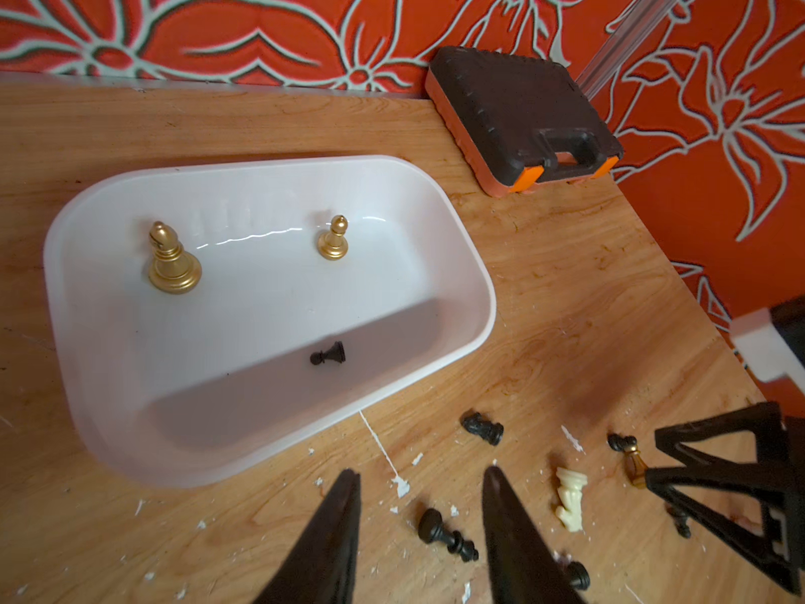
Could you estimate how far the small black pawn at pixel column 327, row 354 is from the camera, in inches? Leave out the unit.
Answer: 9.8
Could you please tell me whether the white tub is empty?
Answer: No, the white tub has some chess pieces in it.
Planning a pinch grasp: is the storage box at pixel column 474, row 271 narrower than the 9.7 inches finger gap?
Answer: yep
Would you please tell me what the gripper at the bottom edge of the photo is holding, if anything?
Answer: Nothing, its fingers are open.
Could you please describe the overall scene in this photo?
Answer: A wooden surface with some worn, chipped spots holds a white tub and several scattered chess pieces, some inside the tub and some outside it. A dark case with orange accents sits near the back, against a red wall with a white floral pattern. Black gripper fingers are visible at the bottom edge, and another black gripper reaches in from the right.
